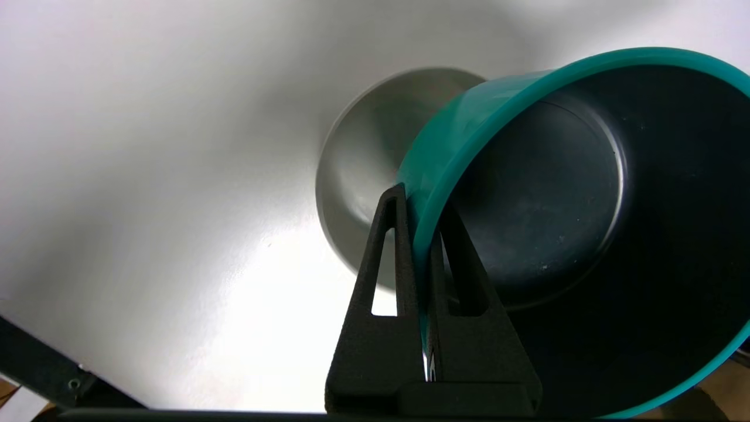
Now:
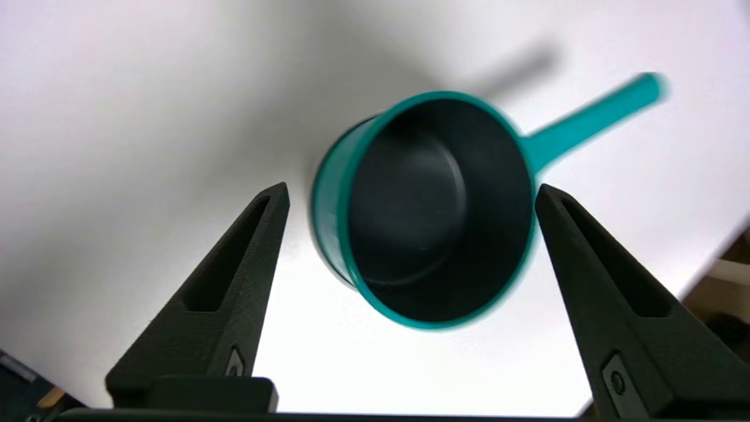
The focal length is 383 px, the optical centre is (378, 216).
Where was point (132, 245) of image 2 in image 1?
[148, 221]
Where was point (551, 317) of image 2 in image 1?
hidden
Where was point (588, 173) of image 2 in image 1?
hidden
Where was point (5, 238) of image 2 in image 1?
[13, 212]
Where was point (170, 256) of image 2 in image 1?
[190, 233]
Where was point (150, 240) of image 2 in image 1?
[168, 216]
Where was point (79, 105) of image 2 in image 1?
[78, 59]
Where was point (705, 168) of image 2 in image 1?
out of view
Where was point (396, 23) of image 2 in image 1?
out of view
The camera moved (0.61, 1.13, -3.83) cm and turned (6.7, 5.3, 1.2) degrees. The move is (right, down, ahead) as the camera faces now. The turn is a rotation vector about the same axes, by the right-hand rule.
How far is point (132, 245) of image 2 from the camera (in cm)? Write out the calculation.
In image 1: (148, 221)
Lens distortion: small
With the camera's turn undone = (148, 221) rotated by (-6.7, -5.3, -1.2) degrees = (95, 273)
Disparity in x = 95 - 132 = -37 px
Pixels from centre = 95 - 378 = -283 px
Depth = (focal length · move right - pixels from centre · move ahead) / disparity = (383 · 0.61 - (-283) · (-3.83)) / (-37) = (233.63 - 1083.89) / (-37) = -850.26 / (-37) = 23.0 cm
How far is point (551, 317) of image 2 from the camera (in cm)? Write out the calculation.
In image 1: hidden, so can't triangulate
Depth ≈ 35.8 cm
